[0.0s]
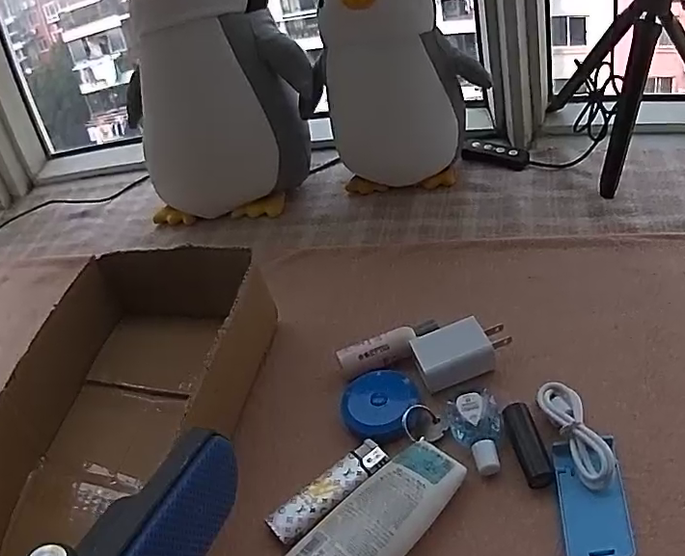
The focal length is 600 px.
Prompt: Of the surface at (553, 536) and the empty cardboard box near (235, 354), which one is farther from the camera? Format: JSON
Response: {"answer": "empty cardboard box near (235, 354)"}

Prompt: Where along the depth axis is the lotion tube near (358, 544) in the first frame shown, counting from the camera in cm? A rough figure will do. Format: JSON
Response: {"answer_cm": 28}

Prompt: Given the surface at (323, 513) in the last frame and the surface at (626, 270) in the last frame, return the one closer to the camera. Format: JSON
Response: {"answer": "surface at (323, 513) in the last frame"}

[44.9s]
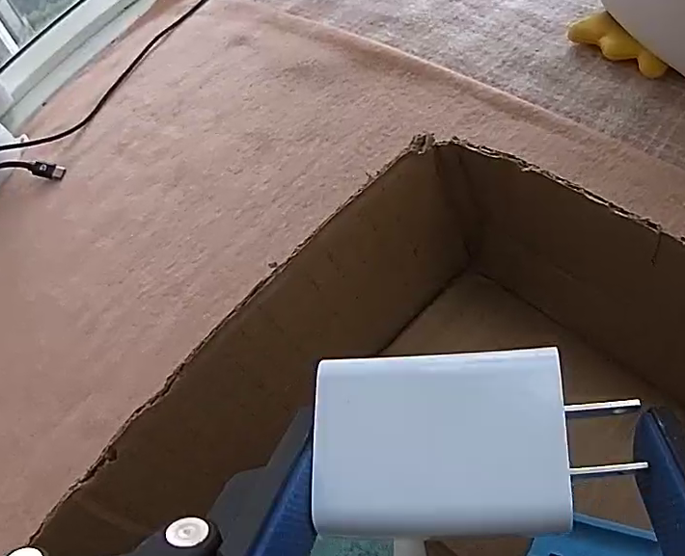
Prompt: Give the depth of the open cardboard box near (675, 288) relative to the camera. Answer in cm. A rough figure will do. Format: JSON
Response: {"answer_cm": 13}

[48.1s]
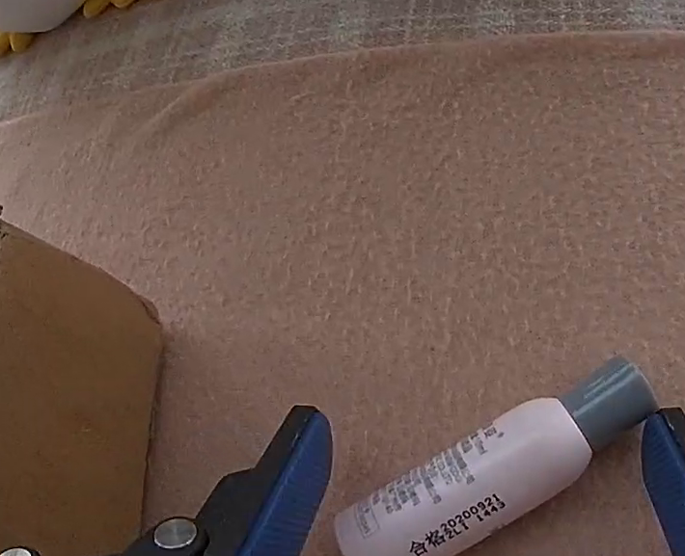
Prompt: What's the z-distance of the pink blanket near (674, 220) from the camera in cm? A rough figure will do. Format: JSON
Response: {"answer_cm": 13}

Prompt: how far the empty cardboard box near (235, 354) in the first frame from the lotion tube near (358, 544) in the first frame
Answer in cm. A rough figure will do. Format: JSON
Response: {"answer_cm": 15}

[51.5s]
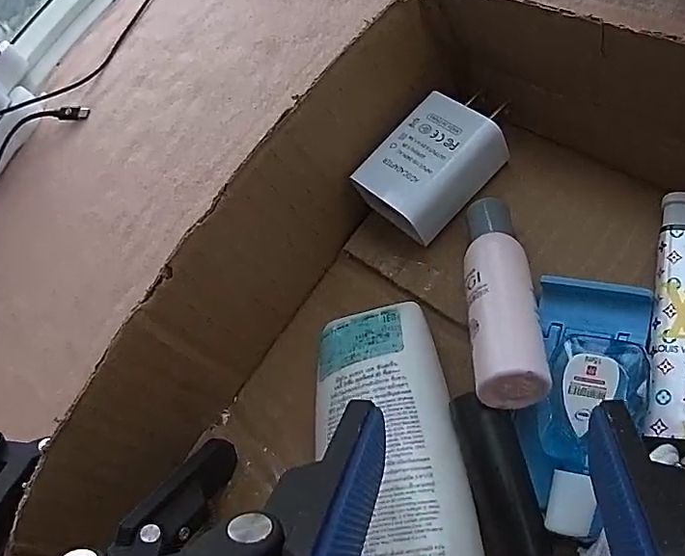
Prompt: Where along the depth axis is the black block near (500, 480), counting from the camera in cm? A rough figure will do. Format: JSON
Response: {"answer_cm": 15}

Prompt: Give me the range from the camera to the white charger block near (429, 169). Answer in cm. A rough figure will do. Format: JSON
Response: {"answer_cm": 20}

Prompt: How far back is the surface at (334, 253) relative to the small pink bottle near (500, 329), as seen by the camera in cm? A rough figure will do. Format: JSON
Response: {"answer_cm": 8}

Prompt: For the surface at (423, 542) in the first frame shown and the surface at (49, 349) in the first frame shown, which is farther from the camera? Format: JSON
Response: {"answer": "surface at (49, 349) in the first frame shown"}

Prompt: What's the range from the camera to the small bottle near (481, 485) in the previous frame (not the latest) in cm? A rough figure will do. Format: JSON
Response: {"answer_cm": 11}

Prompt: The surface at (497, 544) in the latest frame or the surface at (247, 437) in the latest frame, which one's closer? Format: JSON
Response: {"answer": "surface at (497, 544) in the latest frame"}

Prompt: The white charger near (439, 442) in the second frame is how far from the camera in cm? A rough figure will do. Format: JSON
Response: {"answer_cm": 10}

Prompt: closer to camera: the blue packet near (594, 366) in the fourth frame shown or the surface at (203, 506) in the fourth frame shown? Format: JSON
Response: {"answer": "blue packet near (594, 366) in the fourth frame shown"}

